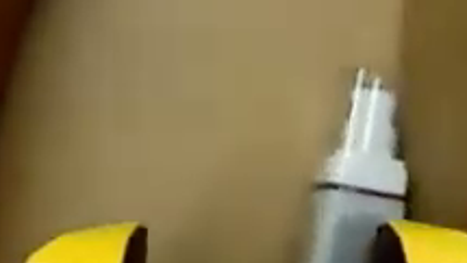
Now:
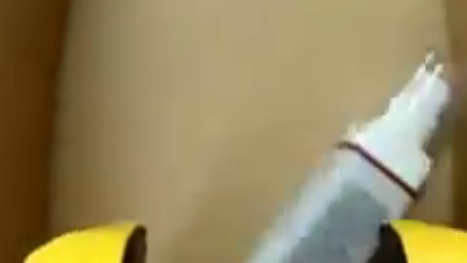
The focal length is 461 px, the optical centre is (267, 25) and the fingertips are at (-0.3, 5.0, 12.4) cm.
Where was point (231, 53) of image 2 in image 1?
[188, 63]
